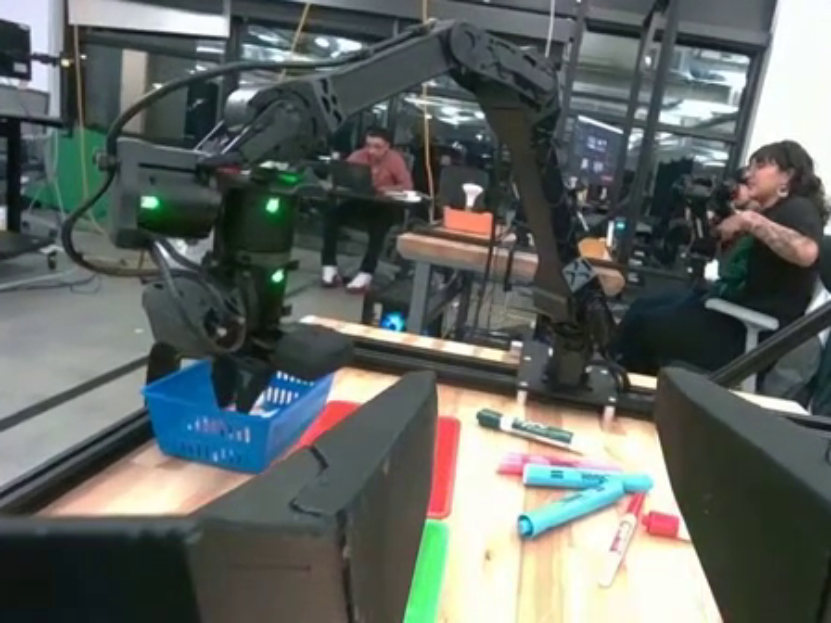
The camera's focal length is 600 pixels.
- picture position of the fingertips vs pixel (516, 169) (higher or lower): Lower.
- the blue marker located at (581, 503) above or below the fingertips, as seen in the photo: Below.
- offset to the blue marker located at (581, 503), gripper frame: Right: 2.3in, down: 10.8in and forward: 12.2in.
